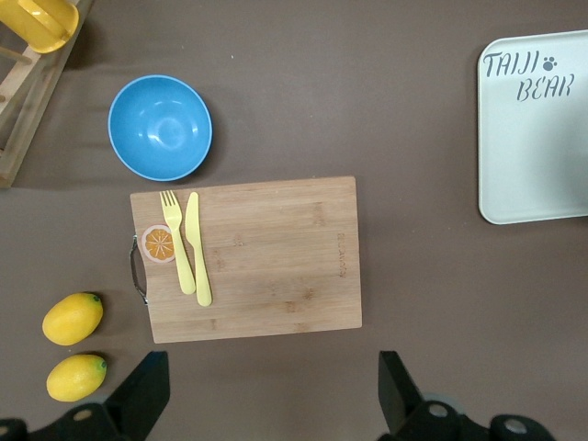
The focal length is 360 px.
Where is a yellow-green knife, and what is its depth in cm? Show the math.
Position in the image: (193, 211)
Edges: (189, 197), (204, 305)
Span in pixels = sqrt((204 - 189)^2 + (305 - 197)^2) = 109 px
Actual span ≈ 16.6 cm
Depth = focal length * actual span / span in pixels = 360 * 16.6 / 109 = 54.8 cm
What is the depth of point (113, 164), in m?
0.522
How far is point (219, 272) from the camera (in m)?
0.541
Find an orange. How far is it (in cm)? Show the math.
Position in the image: (156, 241)
Edges: (155, 225), (159, 262)
Span in pixels = sqrt((159 - 155)^2 + (262 - 225)^2) = 37 px
Actual span ≈ 5.7 cm
Depth = focal length * actual span / span in pixels = 360 * 5.7 / 37 = 55.5 cm
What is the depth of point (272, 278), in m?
0.544
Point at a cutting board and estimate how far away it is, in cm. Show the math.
Position in the image: (280, 243)
Edges: (144, 267), (357, 252)
Span in pixels = sqrt((357 - 144)^2 + (267 - 252)^2) = 214 px
Actual span ≈ 32.2 cm
Depth = focal length * actual span / span in pixels = 360 * 32.2 / 214 = 54.2 cm
